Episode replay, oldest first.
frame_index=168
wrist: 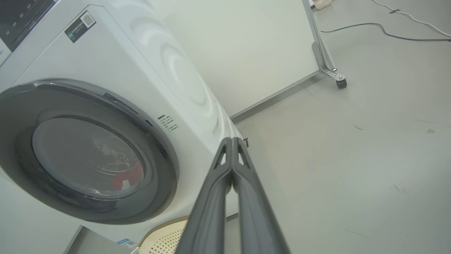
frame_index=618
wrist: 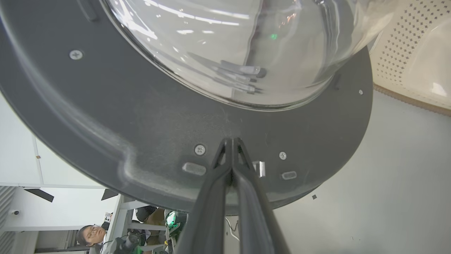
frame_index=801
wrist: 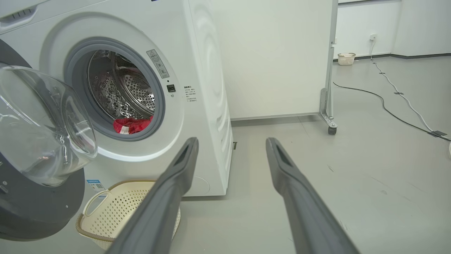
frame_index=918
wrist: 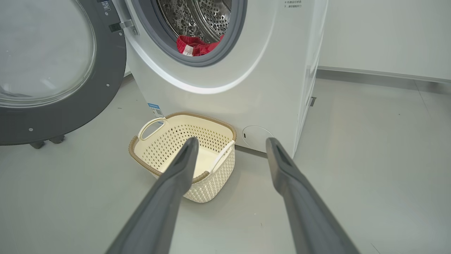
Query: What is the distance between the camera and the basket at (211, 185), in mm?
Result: 450
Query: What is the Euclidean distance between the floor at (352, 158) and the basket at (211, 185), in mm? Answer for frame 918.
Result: 453
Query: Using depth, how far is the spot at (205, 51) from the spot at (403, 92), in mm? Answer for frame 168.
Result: 858
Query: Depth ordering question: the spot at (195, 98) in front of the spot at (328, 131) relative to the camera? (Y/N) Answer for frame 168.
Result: Y.
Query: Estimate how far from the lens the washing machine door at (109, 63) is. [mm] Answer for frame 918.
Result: 471
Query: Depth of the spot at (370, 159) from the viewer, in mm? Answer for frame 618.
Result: 461
